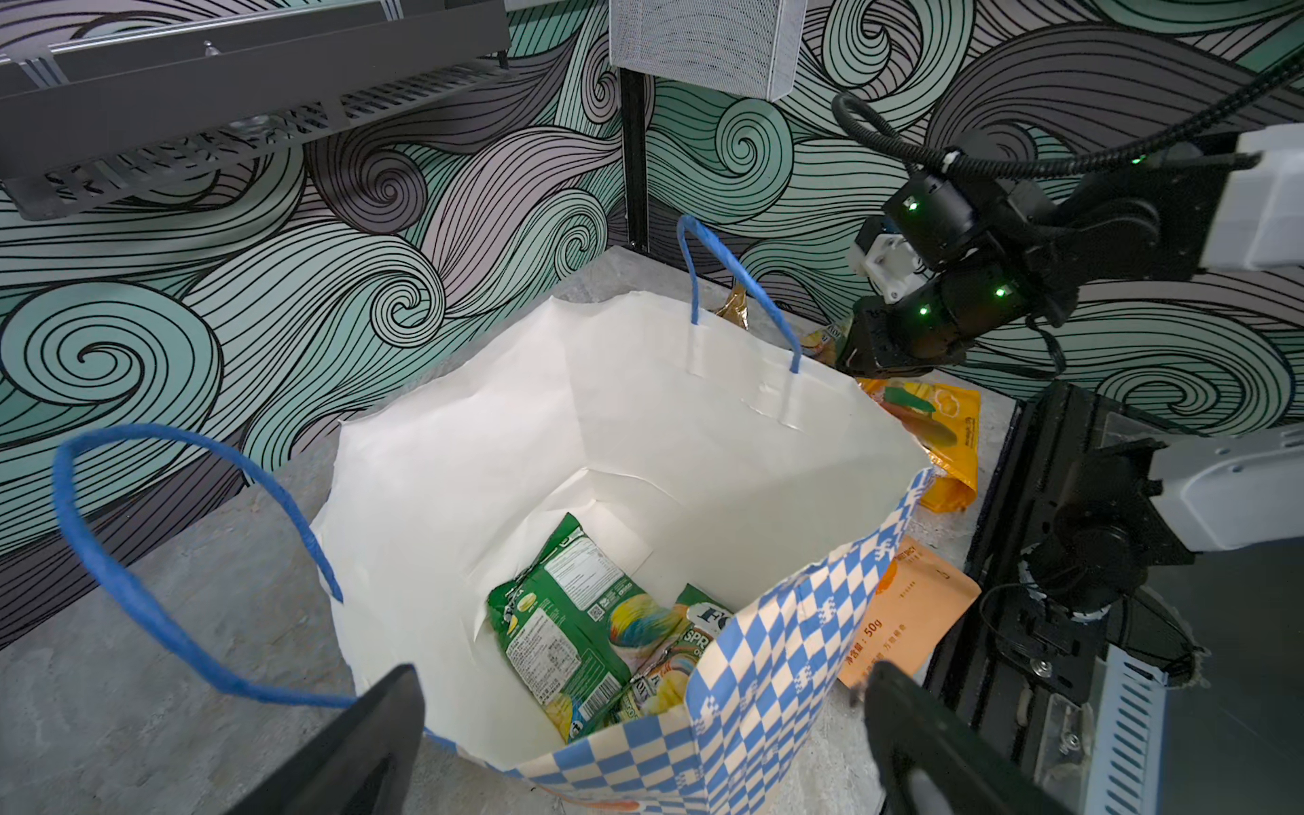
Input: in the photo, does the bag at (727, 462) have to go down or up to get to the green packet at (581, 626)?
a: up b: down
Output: b: down
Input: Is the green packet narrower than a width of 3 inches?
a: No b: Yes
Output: a: No
